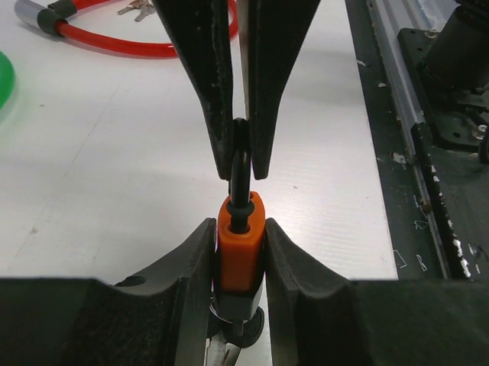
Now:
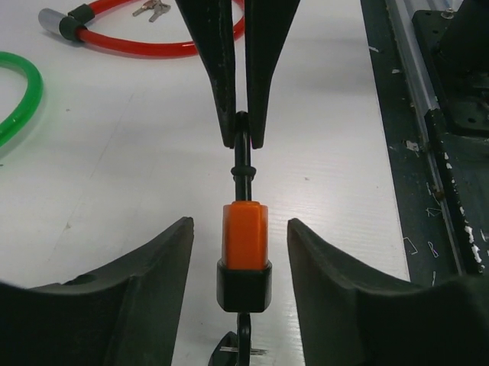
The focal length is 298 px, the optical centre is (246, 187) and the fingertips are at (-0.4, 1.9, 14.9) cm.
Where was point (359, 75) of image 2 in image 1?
[347, 87]
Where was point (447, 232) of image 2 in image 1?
[434, 246]
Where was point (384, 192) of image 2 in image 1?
[373, 203]
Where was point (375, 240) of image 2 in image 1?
[365, 252]
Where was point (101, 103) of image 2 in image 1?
[78, 100]
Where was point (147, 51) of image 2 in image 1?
[130, 50]
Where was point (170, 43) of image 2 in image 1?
[155, 43]
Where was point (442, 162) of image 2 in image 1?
[428, 175]
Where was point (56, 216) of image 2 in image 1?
[20, 219]
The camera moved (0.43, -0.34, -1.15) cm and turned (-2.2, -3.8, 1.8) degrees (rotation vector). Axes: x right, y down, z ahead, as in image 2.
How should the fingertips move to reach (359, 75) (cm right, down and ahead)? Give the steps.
Match in image 1: (347, 87)
Lens distortion: small
Corrected for the turn = (347, 87) rotated by (2.2, 3.8, -1.8) degrees = (368, 68)
Shift in x = 368 - 359 = 9 px, too small to triangulate
Estimated depth ≈ 30.7 cm
Right of the camera ≈ 11.8 cm
Down from the camera ≈ -11.7 cm
From the fingertips = (right, down, depth) - fingertips = (11.8, -11.7, 30.7) - (-0.4, 1.9, 14.9) = (12.2, -13.6, 15.8) cm
Would closing now pinch that exact spot? no
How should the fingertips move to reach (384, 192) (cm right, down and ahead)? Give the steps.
Match in image 1: (373, 203)
Lens distortion: small
Corrected for the turn = (373, 203) rotated by (2.2, 3.8, -1.8) degrees = (397, 187)
Shift in x = 397 - 384 = 13 px
Pixels from centre = 397 - 246 = 151 px
Depth = (focal length × move right - pixels from centre × move ahead) / shift = (298 × 0.43 - 151 × (-1.15)) / 13 = (128.14 - (-173.65)) / 13 = 301.79 / 13 = 23.2 cm
Right of the camera ≈ 10.9 cm
Down from the camera ≈ 0.4 cm
From the fingertips = (right, down, depth) - fingertips = (10.9, 0.4, 23.2) - (-0.4, 1.9, 14.9) = (11.3, -1.5, 8.3) cm
Would closing now pinch that exact spot? no
